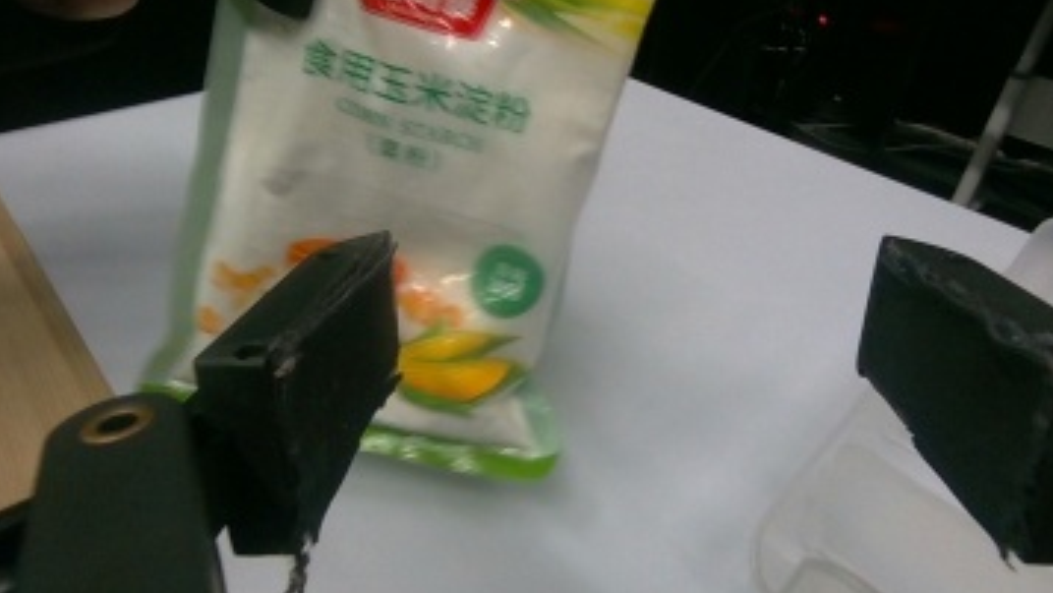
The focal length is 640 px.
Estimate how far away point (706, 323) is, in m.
0.358
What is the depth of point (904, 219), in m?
0.459
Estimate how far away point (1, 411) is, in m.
0.292
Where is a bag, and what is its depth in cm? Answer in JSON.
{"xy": [429, 169], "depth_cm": 20.4}
